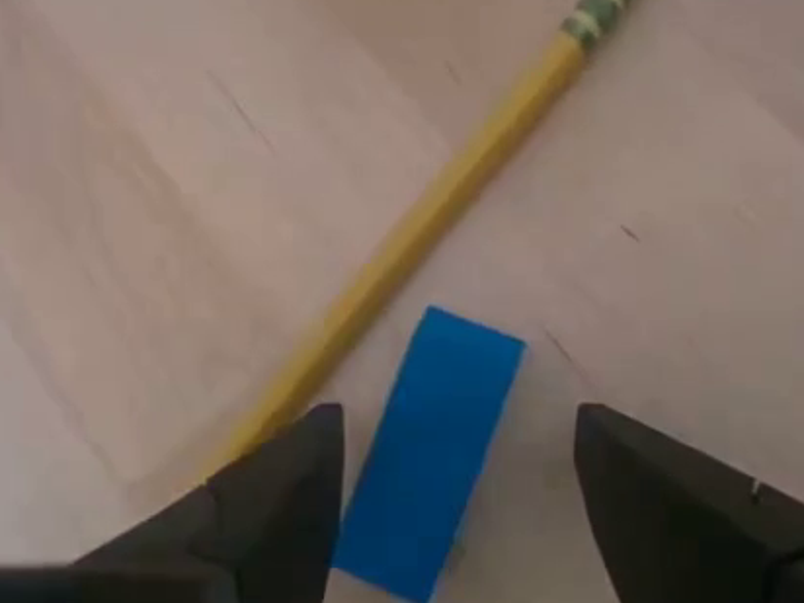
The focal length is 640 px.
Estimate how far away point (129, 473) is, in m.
0.13
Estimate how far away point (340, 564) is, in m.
0.11
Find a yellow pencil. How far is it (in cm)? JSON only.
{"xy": [438, 209], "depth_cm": 12.1}
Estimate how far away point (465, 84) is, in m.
0.12
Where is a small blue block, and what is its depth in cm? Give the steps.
Pixel: (459, 367)
Endpoints: (378, 584), (476, 324)
Apparent span = √((476 - 378)² + (584 - 324)²) = 278 px
Real span ≈ 4.9 cm
Depth = focal length × real span / apparent span = 640 × 4.9 / 278 = 11.3 cm
